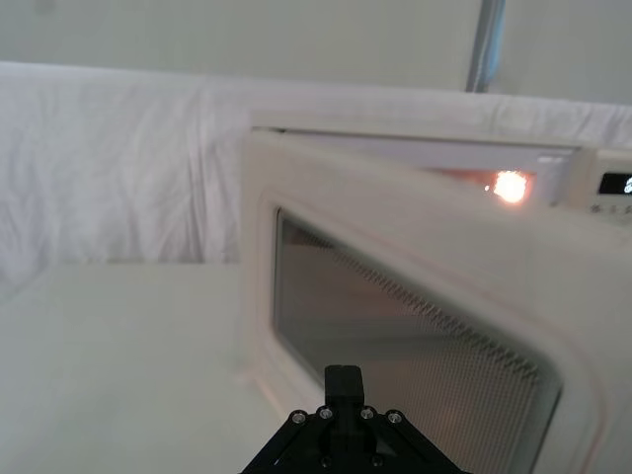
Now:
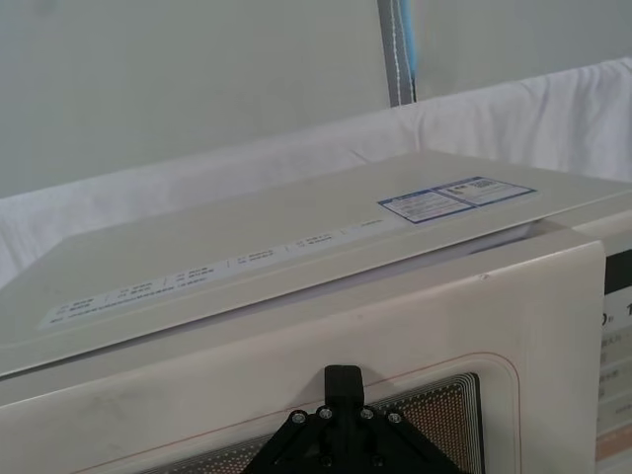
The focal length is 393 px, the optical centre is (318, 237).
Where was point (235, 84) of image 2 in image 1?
[354, 47]
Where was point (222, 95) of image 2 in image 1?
[342, 52]
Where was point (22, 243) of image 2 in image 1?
[206, 110]
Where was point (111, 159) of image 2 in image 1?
[244, 77]
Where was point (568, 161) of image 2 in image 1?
hidden
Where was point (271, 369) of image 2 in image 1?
[447, 160]
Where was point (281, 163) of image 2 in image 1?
[394, 107]
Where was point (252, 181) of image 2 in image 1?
[370, 114]
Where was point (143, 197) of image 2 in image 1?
[295, 103]
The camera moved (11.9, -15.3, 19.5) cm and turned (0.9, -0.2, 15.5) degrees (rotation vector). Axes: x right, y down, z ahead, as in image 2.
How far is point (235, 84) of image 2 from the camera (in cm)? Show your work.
Same point in image 1: (354, 47)
Lens distortion: small
Without the rotation = (354, 47) rotated by (-0.9, 0.2, -15.5) degrees = (304, 52)
Disparity in x = 304 − 235 = 69 px
Pixels from centre = 304 − 318 = -14 px
Depth = (focal length × move right − pixels from centre × move ahead) ÷ disparity = (393 × 11.9 − (-14) × 19.5) ÷ 69 = (4676.7 − (-273)) ÷ 69 = 4949.7 ÷ 69 = 71.7 cm
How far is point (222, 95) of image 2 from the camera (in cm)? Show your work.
Same point in image 1: (342, 52)
Lens distortion: small
Without the rotation = (342, 52) rotated by (-0.9, 0.2, -15.5) degrees = (294, 60)
Disparity in x = 294 − 222 = 72 px
Pixels from centre = 294 − 318 = -24 px
Depth = (focal length × move right − pixels from centre × move ahead) ÷ disparity = (393 × 11.9 − (-24) × 19.5) ÷ 72 = (4676.7 − (-468)) ÷ 72 = 5144.7 ÷ 72 = 71.5 cm
